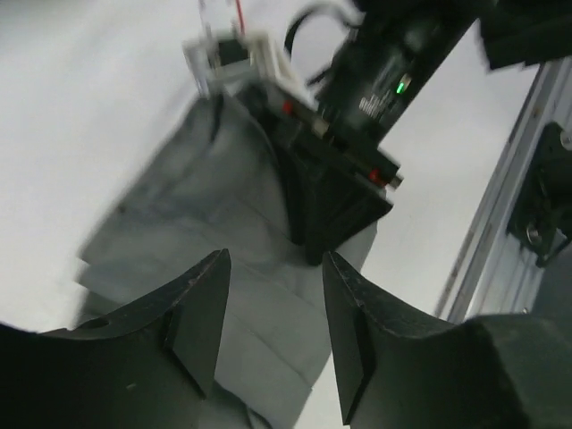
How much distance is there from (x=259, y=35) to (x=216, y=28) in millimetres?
180

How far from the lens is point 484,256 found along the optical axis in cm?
42.1

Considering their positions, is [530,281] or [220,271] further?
[530,281]

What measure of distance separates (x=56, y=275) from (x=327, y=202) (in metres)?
0.205

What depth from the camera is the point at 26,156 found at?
0.261 metres

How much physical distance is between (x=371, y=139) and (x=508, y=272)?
0.328m

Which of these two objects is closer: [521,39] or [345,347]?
[345,347]

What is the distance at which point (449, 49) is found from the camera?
0.216 metres

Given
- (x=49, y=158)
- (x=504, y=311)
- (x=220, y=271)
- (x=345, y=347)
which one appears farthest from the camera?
(x=504, y=311)

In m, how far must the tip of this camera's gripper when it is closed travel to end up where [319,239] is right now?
0.120

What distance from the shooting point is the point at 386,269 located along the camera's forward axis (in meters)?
0.365

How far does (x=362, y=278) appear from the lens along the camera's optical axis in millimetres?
108

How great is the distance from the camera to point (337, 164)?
0.716 feet

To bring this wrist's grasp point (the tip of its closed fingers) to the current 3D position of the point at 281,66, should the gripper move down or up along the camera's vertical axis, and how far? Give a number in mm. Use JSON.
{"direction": "up", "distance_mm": 103}

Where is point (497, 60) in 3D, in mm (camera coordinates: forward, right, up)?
(193, 117, 89)

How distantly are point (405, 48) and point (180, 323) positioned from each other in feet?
0.656

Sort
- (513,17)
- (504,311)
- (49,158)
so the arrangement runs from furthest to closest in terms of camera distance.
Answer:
(504,311) > (49,158) > (513,17)

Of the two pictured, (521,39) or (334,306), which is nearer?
(334,306)

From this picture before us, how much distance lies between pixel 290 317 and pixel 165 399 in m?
0.226

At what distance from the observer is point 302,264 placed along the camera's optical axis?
0.300 meters

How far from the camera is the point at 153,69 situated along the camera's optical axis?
12.11 inches

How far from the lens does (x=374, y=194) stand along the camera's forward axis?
0.785ft

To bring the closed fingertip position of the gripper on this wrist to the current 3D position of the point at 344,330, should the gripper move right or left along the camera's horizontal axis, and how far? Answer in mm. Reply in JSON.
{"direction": "right", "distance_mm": 21}

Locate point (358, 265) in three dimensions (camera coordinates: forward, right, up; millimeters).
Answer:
(344, 69, -45)

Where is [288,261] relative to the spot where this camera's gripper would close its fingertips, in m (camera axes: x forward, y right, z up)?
(0.147, 0.006, -0.019)

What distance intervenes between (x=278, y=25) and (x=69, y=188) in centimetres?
25.8

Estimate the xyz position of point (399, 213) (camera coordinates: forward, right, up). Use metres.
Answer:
(0.383, 0.122, 0.007)
